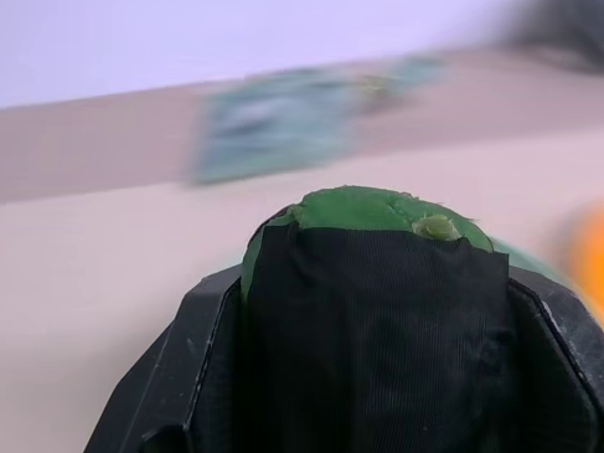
**How far is the spot at (541, 322) away from the spot at (595, 34)? [mm]**
446

**please estimate depth for the spot at (263, 139)
[mm]**
392

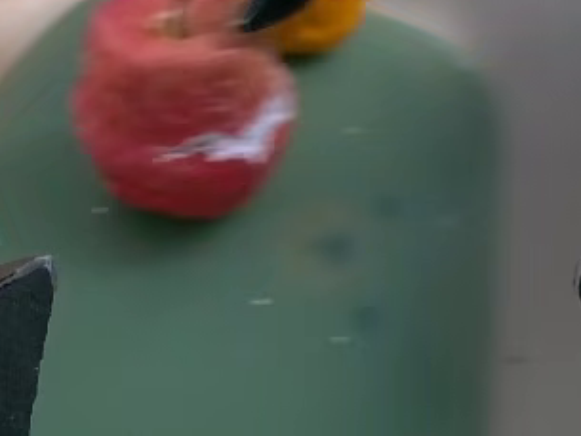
**How far is the spot at (296, 297) away from the spot at (309, 299)? [mm]**
5

**please estimate depth for the spot at (170, 98)
[mm]**
227

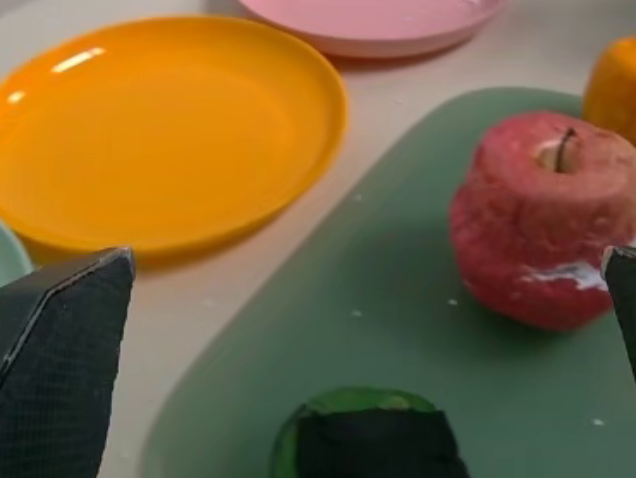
**How far is the spot at (188, 267) away from the spot at (128, 270)? [mm]**
206

**please estimate depth for the spot at (442, 361)
[mm]**
260

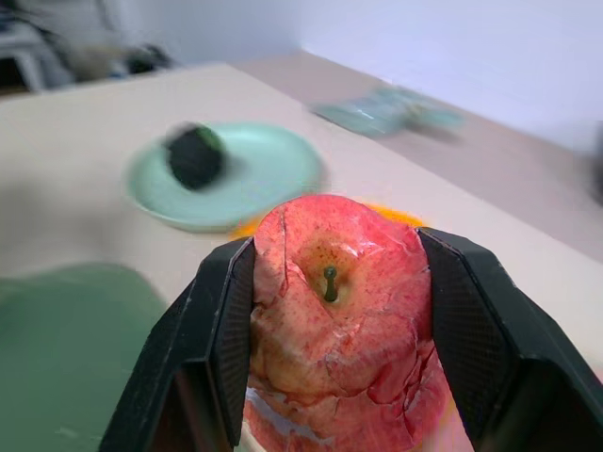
**How far is the spot at (386, 183) away from the spot at (520, 132)? [mm]**
237

**please estimate depth for the spot at (343, 321)
[mm]**
83

